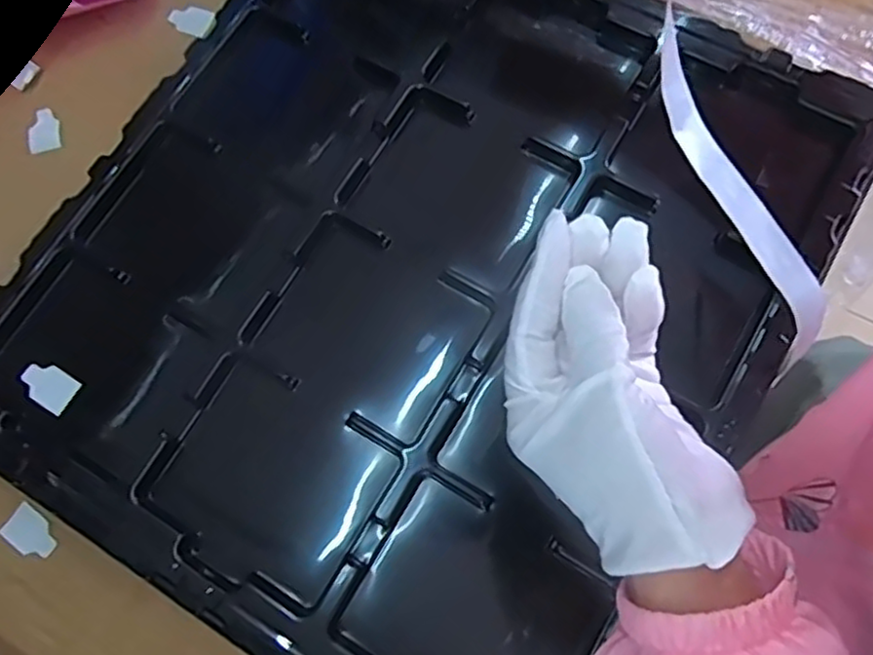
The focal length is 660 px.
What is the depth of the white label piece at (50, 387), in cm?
32.1
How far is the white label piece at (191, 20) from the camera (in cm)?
39.8
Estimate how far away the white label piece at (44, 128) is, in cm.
38.7
